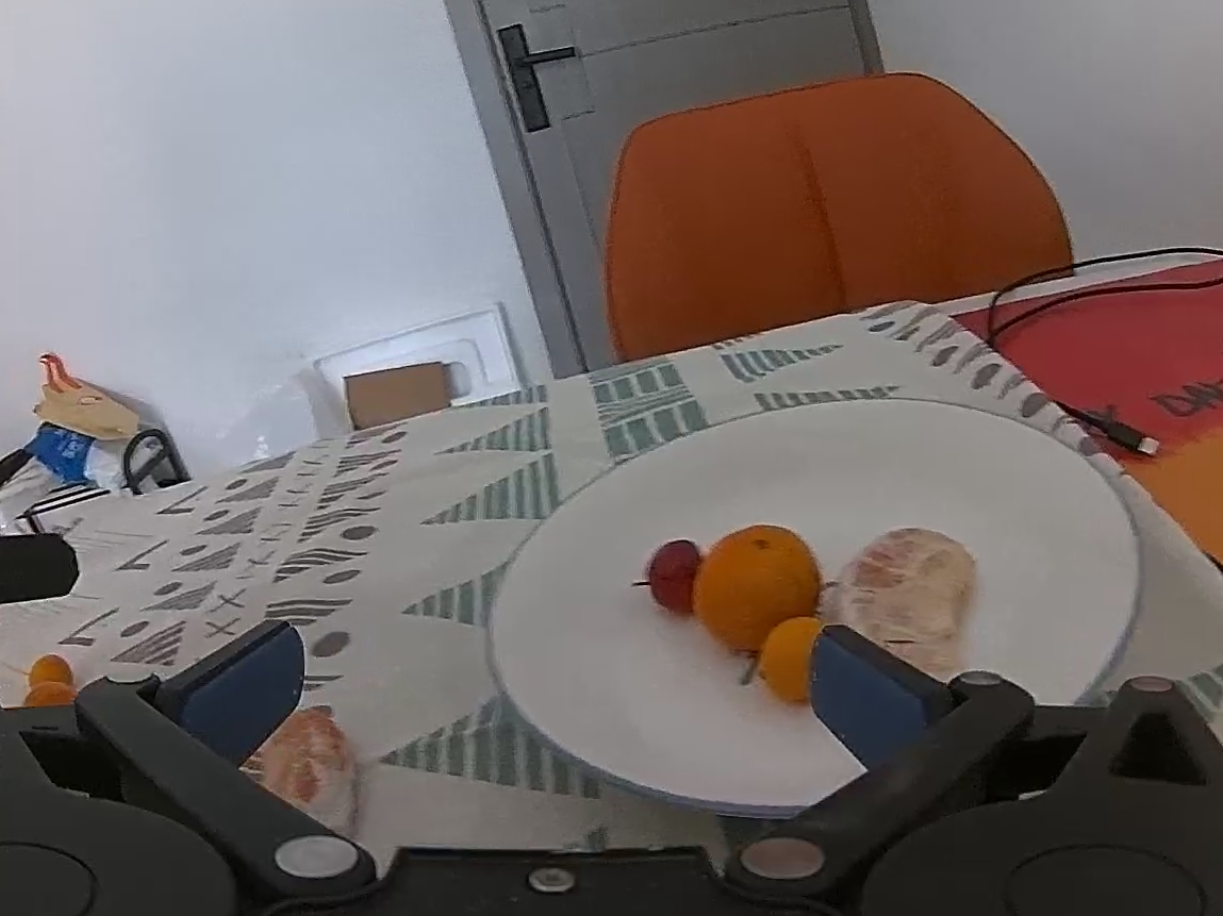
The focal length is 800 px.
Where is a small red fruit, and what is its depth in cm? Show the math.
Location: (674, 572)
Opposite edges: (664, 609), (679, 539)
Size in the image = sqrt((679 - 664)**2 + (609 - 539)**2) = 72 px
Real size ~ 2.5 cm
Depth = focal length * real size / size in the image = 800 * 2.5 / 72 = 27.8 cm
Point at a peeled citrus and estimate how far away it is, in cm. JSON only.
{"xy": [913, 583], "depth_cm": 23.1}
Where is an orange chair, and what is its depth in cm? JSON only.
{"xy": [833, 205], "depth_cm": 75.8}
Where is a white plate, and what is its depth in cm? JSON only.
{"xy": [1009, 482], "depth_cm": 24.8}
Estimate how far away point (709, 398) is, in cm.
44.7
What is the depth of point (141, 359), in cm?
183.8
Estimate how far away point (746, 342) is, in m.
0.530
